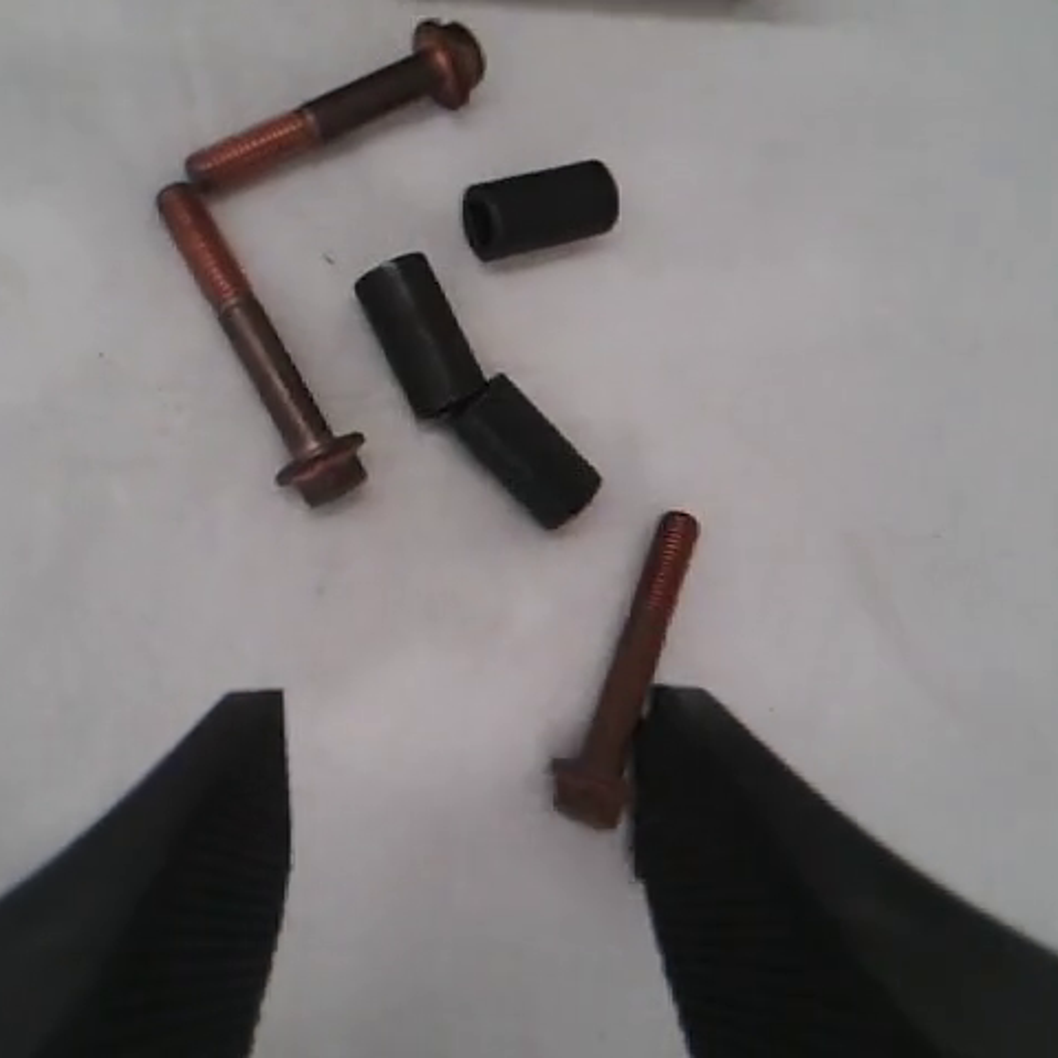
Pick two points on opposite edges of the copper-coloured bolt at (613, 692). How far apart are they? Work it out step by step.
Actual size ~ 7.3 cm
Opposite edges: (579, 821), (659, 521)
Size in pixels = sqrt((659 - 579)**2 + (821 - 521)**2) = 310 px
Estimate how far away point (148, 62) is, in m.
0.247
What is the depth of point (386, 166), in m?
0.263
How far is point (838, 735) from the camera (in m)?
0.278
